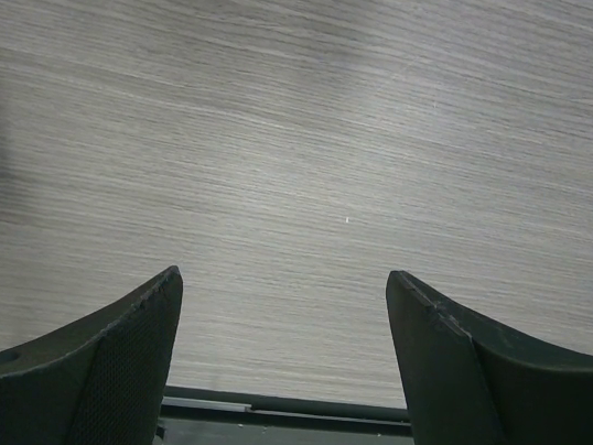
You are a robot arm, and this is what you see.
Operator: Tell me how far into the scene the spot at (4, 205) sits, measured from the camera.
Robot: 25.1 centimetres
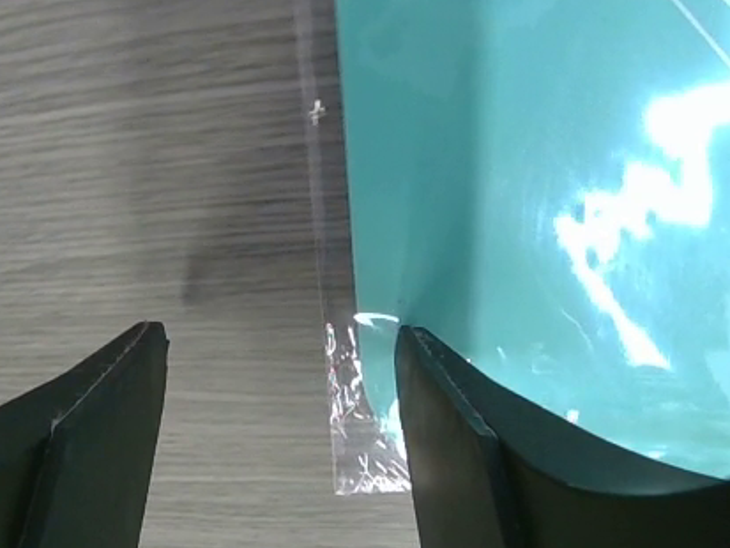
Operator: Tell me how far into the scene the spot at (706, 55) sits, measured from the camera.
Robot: 12.3 centimetres
